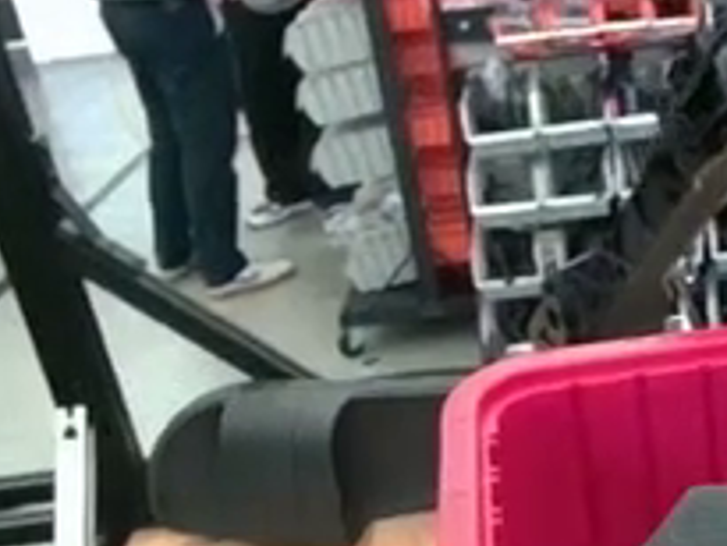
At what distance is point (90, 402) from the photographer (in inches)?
33.36

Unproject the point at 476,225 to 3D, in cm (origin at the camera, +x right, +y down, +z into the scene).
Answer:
(25.2, -10.2, 249.0)

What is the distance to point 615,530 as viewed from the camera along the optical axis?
565mm

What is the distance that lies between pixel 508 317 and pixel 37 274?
183.6 cm

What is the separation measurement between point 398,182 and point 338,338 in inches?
17.72

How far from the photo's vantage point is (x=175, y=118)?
3.25 m

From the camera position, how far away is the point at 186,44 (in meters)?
3.15

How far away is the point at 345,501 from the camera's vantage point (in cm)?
77.6

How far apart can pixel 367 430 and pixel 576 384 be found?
10.28 inches

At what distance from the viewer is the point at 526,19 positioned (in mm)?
2336

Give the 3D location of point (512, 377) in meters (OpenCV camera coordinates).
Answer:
(0.072, 0.050, 0.543)

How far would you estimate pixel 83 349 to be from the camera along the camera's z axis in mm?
833

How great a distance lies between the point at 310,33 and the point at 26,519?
2.03 meters

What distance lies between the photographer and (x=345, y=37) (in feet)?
9.00

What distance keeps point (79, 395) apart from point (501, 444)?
412 millimetres

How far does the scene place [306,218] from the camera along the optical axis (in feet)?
12.37

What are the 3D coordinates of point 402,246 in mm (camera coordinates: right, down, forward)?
(110, -65, 2930)
